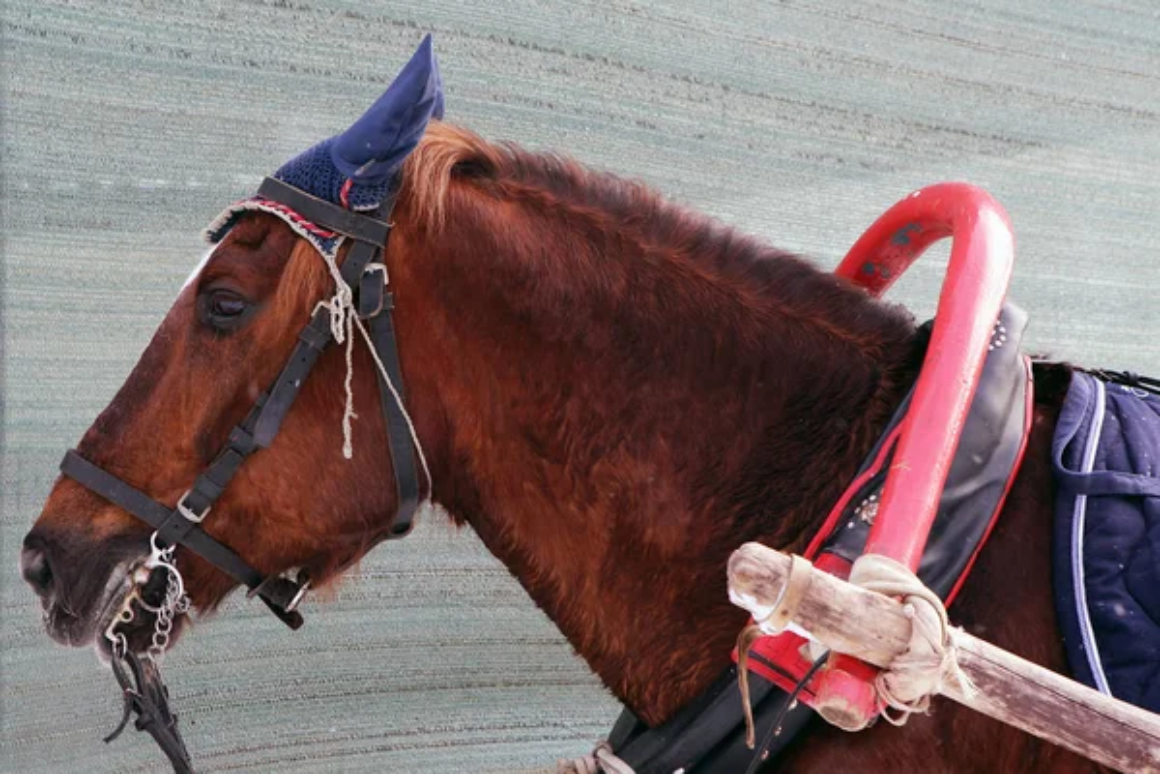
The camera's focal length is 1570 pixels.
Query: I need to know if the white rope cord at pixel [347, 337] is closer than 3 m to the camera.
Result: Yes.
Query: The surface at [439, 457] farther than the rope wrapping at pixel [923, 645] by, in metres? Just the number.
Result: 0.41
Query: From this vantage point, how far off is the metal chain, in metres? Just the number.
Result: 1.81
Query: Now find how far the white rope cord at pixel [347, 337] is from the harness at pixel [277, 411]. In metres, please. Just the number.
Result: 0.11
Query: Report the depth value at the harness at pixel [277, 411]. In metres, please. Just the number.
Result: 1.76
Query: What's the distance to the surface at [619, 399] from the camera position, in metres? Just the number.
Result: 1.77
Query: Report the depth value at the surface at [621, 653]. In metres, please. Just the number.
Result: 1.78
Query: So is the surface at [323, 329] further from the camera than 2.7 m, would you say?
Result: No.
